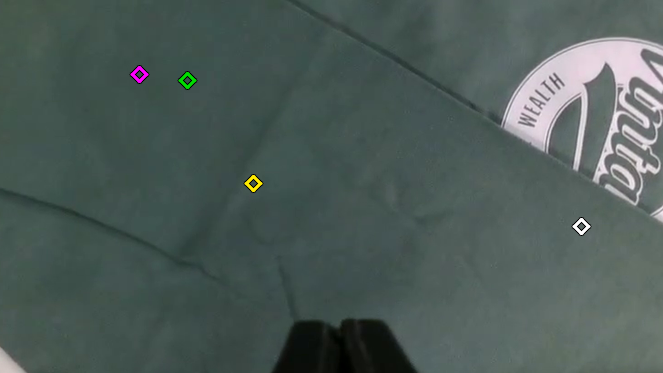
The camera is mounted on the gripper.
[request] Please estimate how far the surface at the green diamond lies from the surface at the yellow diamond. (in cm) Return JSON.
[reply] {"result_cm": 4.5}
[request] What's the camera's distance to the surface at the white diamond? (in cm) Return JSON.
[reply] {"result_cm": 29.8}
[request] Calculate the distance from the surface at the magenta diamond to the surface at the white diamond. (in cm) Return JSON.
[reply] {"result_cm": 16.9}
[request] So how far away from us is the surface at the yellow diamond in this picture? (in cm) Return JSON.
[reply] {"result_cm": 30.1}
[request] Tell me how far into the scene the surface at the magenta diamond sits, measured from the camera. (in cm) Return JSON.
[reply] {"result_cm": 30.3}
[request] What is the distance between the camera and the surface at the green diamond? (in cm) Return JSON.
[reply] {"result_cm": 30.2}
